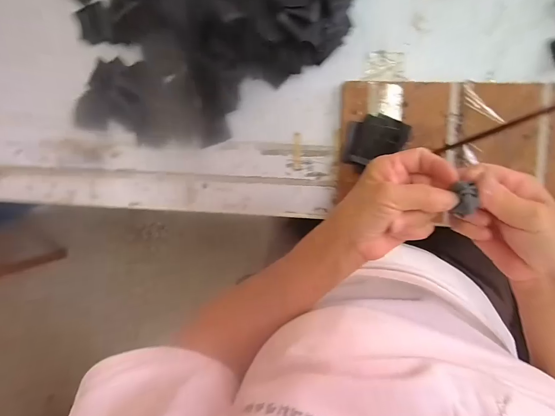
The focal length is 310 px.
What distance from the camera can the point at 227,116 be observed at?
1.344 ft

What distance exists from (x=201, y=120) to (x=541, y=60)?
1.450 ft

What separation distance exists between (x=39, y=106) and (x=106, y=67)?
12.4 centimetres

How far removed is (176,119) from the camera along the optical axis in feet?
1.41

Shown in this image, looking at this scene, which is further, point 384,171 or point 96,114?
point 96,114

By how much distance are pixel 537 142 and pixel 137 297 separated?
1283 mm

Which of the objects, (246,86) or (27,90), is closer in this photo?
(246,86)

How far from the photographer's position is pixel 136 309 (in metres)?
1.23

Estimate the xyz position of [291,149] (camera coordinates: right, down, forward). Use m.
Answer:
(0.021, -0.080, 0.411)

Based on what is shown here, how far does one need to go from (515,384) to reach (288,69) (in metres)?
0.38

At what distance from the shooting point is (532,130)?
0.35 metres

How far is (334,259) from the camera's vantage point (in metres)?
0.25

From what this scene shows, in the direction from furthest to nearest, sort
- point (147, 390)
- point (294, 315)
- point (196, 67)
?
point (196, 67)
point (294, 315)
point (147, 390)

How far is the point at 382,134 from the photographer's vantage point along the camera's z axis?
0.36 metres

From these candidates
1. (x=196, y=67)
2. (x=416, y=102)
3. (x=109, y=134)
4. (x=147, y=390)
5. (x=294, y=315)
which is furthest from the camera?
(x=109, y=134)

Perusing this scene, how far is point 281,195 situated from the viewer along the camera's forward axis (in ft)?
1.37

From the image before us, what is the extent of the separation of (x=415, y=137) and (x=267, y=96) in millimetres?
200

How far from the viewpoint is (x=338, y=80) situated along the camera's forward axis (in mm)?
390

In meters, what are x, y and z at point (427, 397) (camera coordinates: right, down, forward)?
(0.087, 0.108, 0.178)

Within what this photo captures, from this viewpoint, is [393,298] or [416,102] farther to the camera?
[416,102]

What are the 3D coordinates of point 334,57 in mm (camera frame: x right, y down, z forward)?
(76, -199, 385)

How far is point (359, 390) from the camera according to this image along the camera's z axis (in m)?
0.18

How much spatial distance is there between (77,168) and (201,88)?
222 mm
